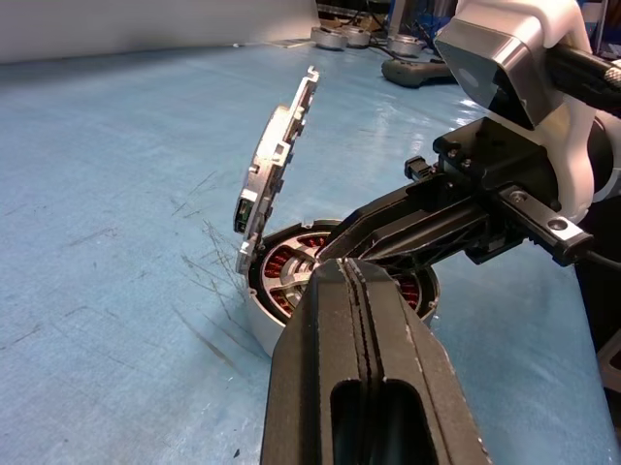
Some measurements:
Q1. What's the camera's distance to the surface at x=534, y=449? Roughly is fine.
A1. 6 inches

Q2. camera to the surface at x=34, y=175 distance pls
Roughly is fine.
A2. 11 inches

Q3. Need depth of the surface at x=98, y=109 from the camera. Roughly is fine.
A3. 16 inches

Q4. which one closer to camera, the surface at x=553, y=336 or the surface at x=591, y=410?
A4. the surface at x=591, y=410

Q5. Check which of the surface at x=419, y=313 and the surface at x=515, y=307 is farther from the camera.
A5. the surface at x=515, y=307

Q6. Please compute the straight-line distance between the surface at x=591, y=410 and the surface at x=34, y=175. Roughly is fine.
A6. 15 inches

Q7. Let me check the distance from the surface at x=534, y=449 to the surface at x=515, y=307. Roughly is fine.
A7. 4 inches

